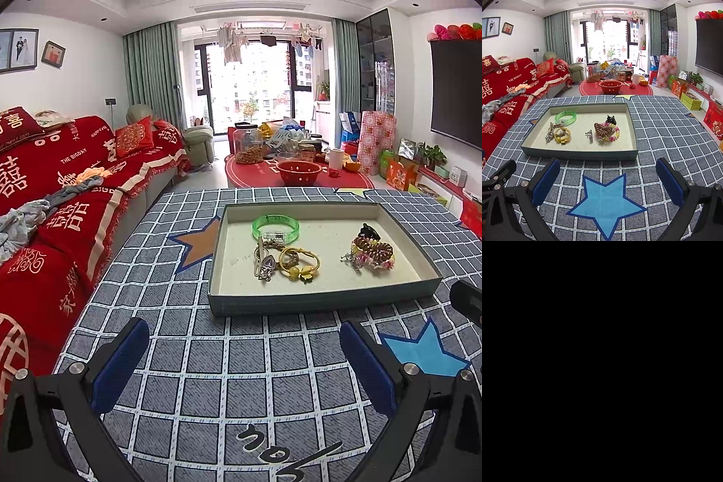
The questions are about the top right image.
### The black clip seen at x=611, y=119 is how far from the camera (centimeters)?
The black clip seen at x=611, y=119 is at a depth of 33.5 centimeters.

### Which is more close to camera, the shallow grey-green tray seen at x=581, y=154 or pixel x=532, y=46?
Of the shallow grey-green tray seen at x=581, y=154 and pixel x=532, y=46, the one in front from the camera's view is the shallow grey-green tray seen at x=581, y=154.

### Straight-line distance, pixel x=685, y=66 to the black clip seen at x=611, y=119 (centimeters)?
Measured point to point, pixel x=685, y=66 and the black clip seen at x=611, y=119 are 278.0 centimeters apart.

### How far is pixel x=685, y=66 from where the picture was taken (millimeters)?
The z-distance from the camera to pixel x=685, y=66 is 1923 millimeters.

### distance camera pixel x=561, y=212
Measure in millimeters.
Measured from the camera, pixel x=561, y=212 is 142 millimeters away.

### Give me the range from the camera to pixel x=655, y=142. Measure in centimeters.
The distance from the camera to pixel x=655, y=142 is 26.7 centimeters.

